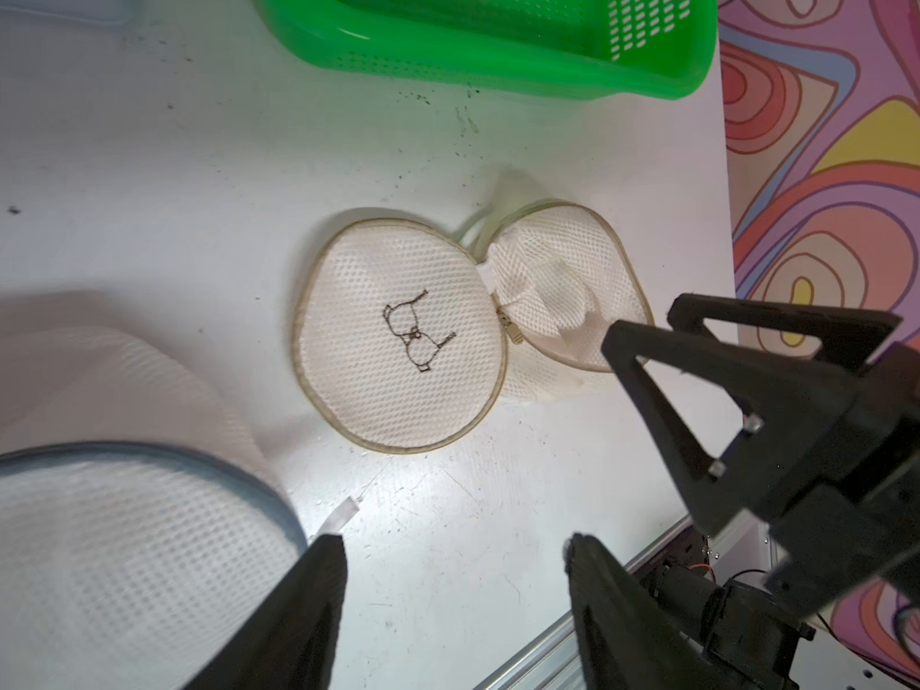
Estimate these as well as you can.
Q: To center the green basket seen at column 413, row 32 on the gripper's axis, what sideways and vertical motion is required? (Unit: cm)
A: Move the gripper 2.1cm to the left and 12.8cm up.
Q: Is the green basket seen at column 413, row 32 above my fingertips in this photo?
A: Yes.
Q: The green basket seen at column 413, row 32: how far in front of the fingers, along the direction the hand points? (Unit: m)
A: Something like 0.168m.
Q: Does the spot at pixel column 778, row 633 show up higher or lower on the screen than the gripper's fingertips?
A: In the photo, the spot at pixel column 778, row 633 appears lower than the gripper's fingertips.
